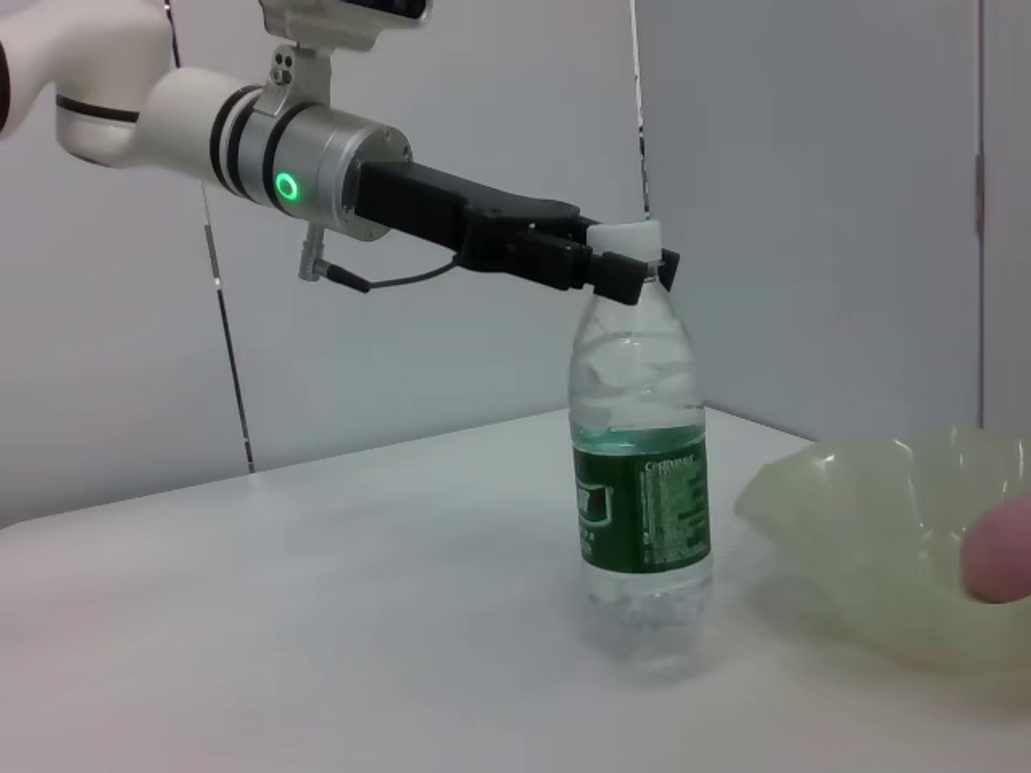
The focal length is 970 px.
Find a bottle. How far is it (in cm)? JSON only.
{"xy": [635, 401], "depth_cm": 43.7}
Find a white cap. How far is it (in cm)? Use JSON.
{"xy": [635, 240], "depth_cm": 43.4}
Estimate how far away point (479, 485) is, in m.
0.741
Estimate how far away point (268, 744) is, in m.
0.425
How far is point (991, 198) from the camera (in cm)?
56.7
